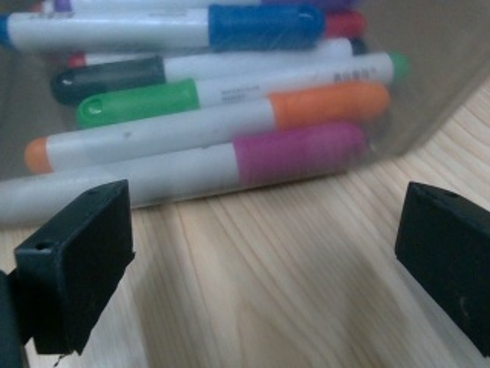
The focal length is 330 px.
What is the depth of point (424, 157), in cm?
13.4
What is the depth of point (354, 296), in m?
0.105
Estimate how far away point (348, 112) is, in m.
0.113
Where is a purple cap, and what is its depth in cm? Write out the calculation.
Location: (316, 149)
Edge pixels: (238, 163), (365, 142)
Size in the image = √((365 - 238)² + (163 - 142)²) = 129 px
Physical size ≈ 4.8 cm
Depth = focal length × physical size / size in the image = 330 × 4.8 / 129 = 12.3 cm
